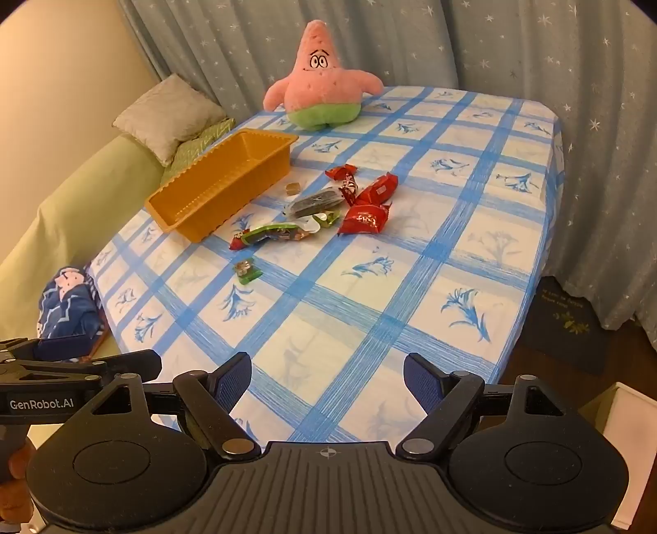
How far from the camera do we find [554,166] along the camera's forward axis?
38.8cm

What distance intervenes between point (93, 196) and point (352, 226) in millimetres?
1375

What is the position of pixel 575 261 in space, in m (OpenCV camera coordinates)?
(0.857, -0.082, 0.811)

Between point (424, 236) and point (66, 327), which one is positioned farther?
point (66, 327)

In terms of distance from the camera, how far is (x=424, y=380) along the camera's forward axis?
10.7 cm

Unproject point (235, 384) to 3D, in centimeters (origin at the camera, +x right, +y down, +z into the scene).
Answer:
(-3.4, 3.7, 10.6)

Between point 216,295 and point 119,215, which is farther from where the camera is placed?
point 119,215

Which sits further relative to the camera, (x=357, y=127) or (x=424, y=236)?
(x=357, y=127)

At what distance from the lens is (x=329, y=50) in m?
0.50

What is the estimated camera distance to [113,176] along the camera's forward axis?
1.13 metres

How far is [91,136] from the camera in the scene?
3.708 ft

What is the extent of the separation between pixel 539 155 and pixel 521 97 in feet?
1.14

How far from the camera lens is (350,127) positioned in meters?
0.58

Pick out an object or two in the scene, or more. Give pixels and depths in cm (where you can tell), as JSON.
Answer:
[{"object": "dark grey packet", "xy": [314, 203], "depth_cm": 40.4}, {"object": "white box", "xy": [628, 447]}, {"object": "long green-and-white packet", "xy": [279, 232], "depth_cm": 39.3}, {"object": "small brown candy", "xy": [292, 188], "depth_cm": 47.9}, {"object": "small green candy", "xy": [246, 269], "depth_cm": 37.9}, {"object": "pink star plush toy", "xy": [322, 82], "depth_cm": 50.7}]

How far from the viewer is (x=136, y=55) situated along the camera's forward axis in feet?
3.70

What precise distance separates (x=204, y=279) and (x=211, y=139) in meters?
0.92

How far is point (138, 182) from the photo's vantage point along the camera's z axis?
1.24m

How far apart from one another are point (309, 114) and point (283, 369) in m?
0.51
